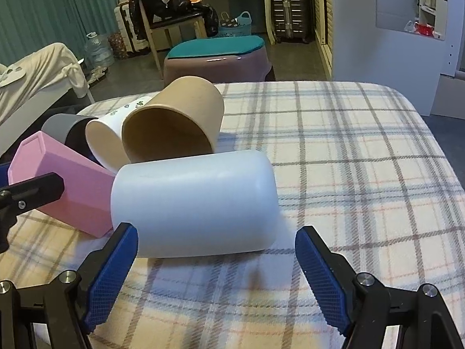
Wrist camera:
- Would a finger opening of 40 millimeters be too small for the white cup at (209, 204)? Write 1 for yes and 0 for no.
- 1
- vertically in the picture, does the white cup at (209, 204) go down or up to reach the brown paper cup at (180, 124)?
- Up
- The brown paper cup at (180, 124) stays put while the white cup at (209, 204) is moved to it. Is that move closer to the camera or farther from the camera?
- Farther
